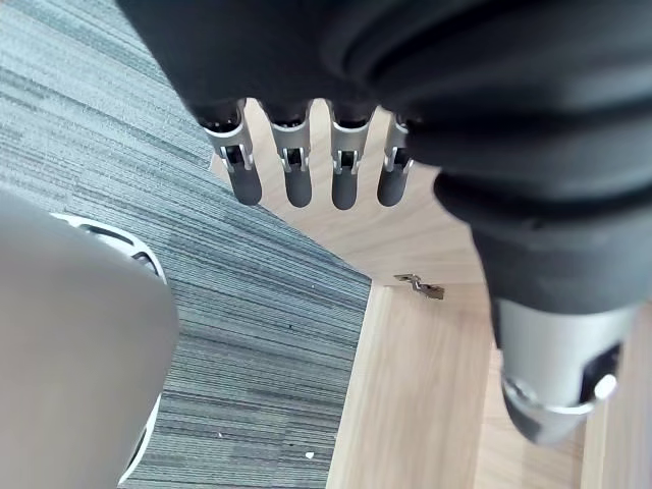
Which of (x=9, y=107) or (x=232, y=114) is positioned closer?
(x=232, y=114)

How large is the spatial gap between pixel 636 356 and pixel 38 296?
499mm

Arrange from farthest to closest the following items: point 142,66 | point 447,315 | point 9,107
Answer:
point 447,315 > point 142,66 > point 9,107

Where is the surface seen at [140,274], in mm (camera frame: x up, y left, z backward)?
(-11, 100, -158)

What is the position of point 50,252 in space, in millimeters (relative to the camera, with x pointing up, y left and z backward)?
(1, 112, -121)

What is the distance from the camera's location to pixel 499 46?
0.037 m

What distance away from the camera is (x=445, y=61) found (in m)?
0.042

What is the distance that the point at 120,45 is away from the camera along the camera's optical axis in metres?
0.555

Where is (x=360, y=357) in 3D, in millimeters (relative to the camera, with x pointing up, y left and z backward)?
(-229, -54, -688)

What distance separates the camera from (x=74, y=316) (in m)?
0.122

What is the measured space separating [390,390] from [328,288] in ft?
0.832

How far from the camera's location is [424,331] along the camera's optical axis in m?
0.714

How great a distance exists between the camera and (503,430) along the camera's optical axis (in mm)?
719

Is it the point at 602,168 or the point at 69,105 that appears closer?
the point at 602,168

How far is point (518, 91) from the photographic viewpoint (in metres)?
0.039

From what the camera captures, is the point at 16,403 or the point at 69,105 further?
the point at 69,105

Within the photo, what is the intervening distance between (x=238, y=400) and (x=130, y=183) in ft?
1.432

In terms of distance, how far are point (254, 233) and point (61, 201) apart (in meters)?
0.306

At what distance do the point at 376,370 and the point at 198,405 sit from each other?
1.134 ft

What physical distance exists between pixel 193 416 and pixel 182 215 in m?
0.358

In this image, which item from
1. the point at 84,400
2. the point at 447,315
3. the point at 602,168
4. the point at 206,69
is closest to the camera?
the point at 602,168

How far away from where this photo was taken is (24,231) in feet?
0.384

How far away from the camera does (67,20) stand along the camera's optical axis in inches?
20.49
